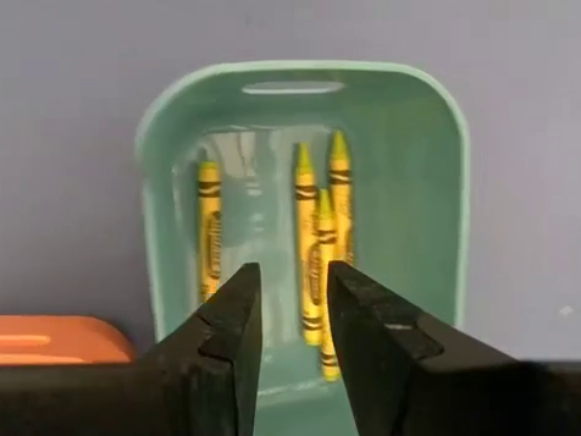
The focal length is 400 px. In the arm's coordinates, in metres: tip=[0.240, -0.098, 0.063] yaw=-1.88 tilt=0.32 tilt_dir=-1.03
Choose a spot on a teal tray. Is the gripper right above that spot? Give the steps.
Teal tray: at (243, 109)
Spot straight below the gripper: (246, 246)
Gap right in the image ≈ -0.003 m
Gap up in the image ≈ 0.057 m
Image right, in the arm's axes = (cos(yaw), sin(yaw)) = (cos(-1.88), sin(-1.88)) = (-0.304, -0.953)
Image up, in the arm's axes = (-sin(yaw), cos(yaw)) = (0.953, -0.304)
Move = gap right × image right + gap up × image up = -0.003 × (-0.304, -0.953) + 0.057 × (0.953, -0.304) = (0.055, -0.014) m
Target = tip + move = (0.240, -0.098) + (0.055, -0.014) = (0.295, -0.112) m
Distance to move = √(0.055² + (-0.014)²) = 0.057 m
Lined up (within 0.02 m)? 0.057 ≥ 0.02, so no
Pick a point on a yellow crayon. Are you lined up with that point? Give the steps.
Yellow crayon: at (308, 250)
Spot straight below the gripper: (246, 246)
Gap right in the image ≈ 0.027 m
Gap up in the image ≈ -0.002 m
Image right, in the arm's axes = (cos(yaw), sin(yaw)) = (cos(-1.88), sin(-1.88)) = (-0.304, -0.953)
Image up, in the arm's axes = (-sin(yaw), cos(yaw)) = (0.953, -0.304)
Move = gap right × image right + gap up × image up = 0.027 × (-0.304, -0.953) + (-0.002) × (0.953, -0.304) = (-0.010, -0.025) m
Target = tip + move = (0.240, -0.098) + (-0.010, -0.025) = (0.230, -0.123) m
Distance to move = √((-0.010)² + (-0.025)²) = 0.027 m
Lined up (within 0.02 m)? 0.027 ≥ 0.02, so no
